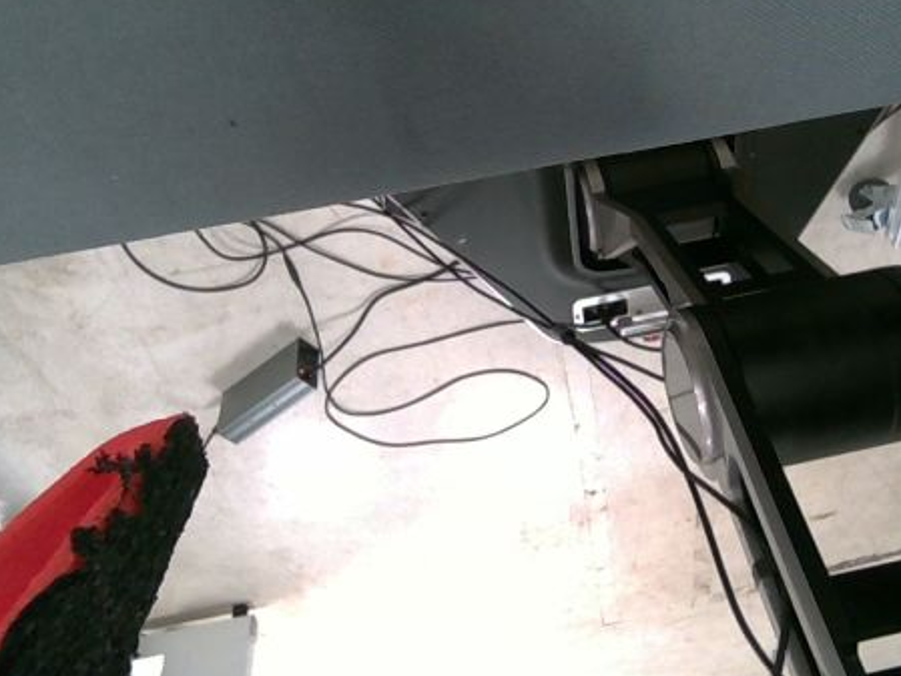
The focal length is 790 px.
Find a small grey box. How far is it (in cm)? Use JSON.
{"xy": [269, 390], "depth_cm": 132.9}
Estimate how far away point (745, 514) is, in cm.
47.8
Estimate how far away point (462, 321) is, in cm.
137.1
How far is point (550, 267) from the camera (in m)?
0.913
